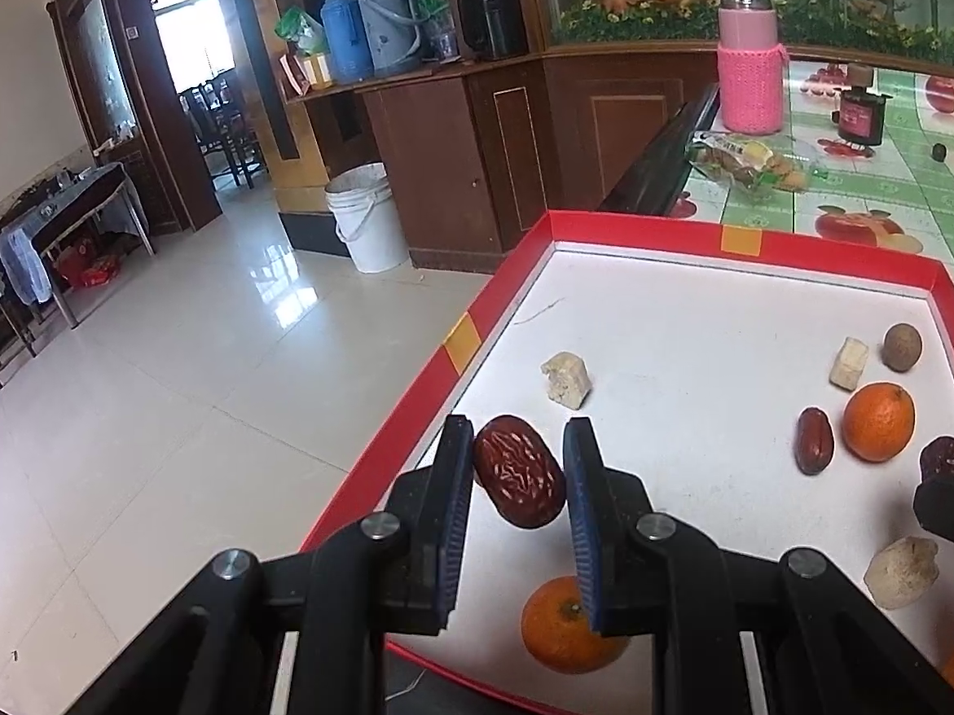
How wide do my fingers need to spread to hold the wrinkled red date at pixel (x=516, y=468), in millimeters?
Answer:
Close to 18mm.
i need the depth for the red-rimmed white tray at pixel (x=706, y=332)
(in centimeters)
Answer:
Estimated at 25cm.
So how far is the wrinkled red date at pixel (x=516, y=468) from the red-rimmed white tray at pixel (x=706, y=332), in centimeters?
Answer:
approx 16cm
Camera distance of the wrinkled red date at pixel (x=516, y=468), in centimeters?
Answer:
12cm or so.
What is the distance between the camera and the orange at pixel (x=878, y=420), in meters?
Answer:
Depth: 0.15m.
